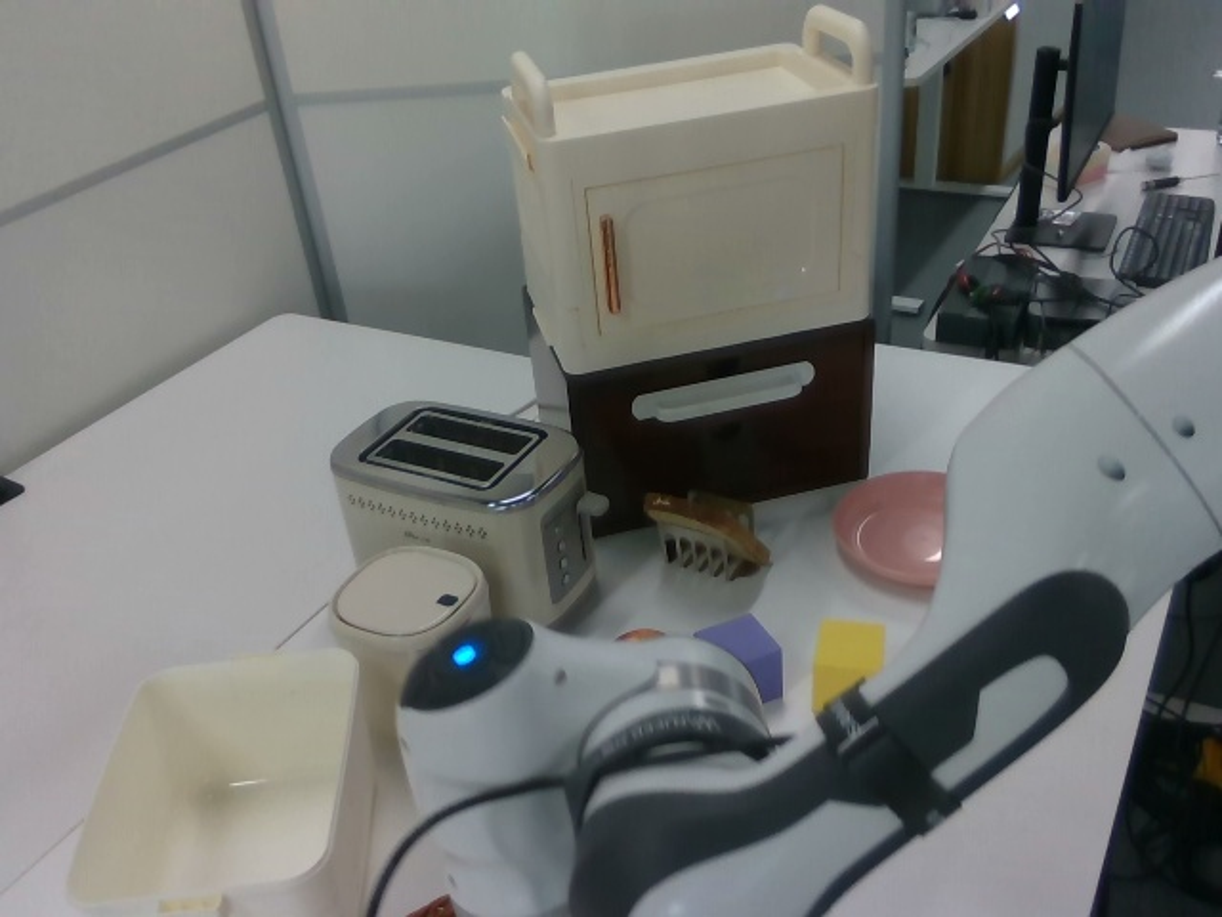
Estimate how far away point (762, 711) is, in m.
0.562
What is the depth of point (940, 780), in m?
0.458
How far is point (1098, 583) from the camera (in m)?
0.453
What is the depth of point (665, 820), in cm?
46.3
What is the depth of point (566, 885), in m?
0.566
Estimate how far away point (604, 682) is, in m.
0.544
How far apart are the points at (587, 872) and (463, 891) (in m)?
0.124
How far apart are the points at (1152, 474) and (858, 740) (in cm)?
15.7
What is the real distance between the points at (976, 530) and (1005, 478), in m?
0.025
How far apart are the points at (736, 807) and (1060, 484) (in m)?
0.183
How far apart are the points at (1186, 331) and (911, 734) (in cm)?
19.5
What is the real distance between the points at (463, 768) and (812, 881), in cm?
16.3
